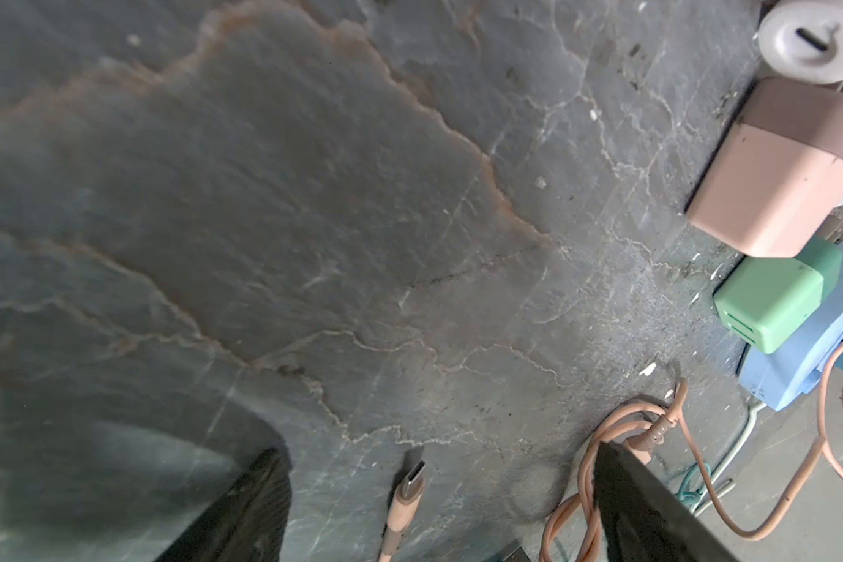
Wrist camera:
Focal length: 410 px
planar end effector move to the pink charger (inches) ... 3.9 to the right, 2.4 up
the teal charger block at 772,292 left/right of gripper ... right
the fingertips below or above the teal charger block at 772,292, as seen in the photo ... below
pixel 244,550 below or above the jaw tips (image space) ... below
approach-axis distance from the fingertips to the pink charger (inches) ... 2.0
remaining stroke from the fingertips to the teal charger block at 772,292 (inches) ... 3.4
